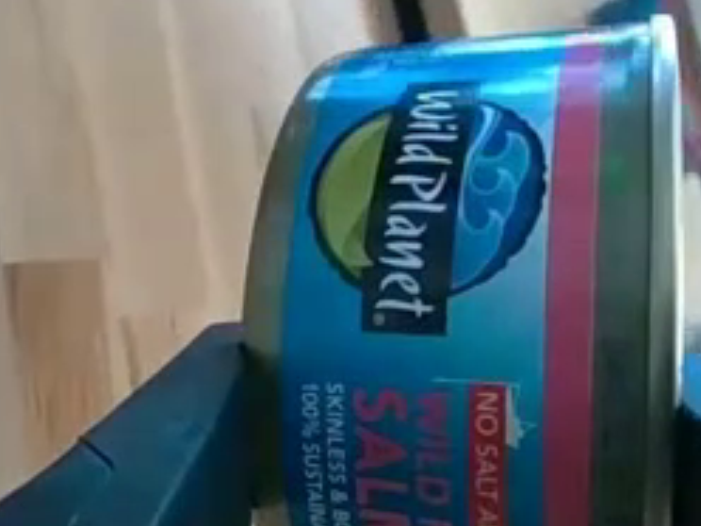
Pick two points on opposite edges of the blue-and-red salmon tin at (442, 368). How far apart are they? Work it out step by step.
Real size ~ 4.1 cm
Endpoints: (250, 371), (682, 365)
Size in pixels = sqrt((682 - 250)**2 + (371 - 365)**2) = 432 px
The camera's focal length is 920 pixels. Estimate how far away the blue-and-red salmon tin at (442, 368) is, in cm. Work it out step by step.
Depth = focal length * real size / size in pixels = 920 * 4.1 / 432 = 8.7 cm
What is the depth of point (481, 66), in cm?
9.9
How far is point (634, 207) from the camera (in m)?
0.08
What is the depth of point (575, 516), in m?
0.09
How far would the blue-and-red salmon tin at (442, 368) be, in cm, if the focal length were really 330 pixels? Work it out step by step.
Depth = focal length * real size / size in pixels = 330 * 4.1 / 432 = 3.1 cm
